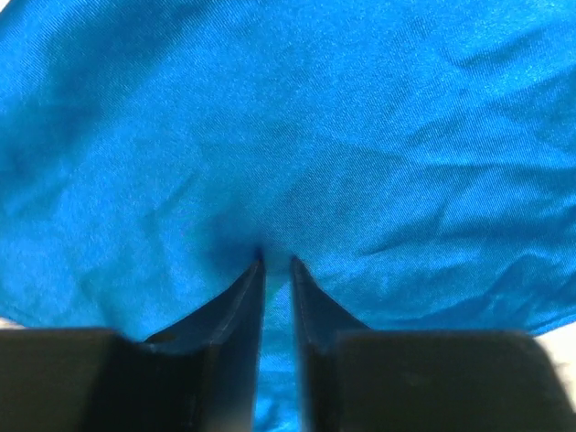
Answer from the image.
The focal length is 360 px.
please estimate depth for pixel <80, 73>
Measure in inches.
4.3

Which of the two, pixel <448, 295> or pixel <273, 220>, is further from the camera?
pixel <448, 295>

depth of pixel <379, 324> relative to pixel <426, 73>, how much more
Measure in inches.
2.5

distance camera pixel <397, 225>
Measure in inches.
5.6

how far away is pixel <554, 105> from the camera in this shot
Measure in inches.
4.7

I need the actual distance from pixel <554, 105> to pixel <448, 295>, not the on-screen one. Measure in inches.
3.5

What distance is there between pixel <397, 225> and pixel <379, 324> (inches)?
2.3

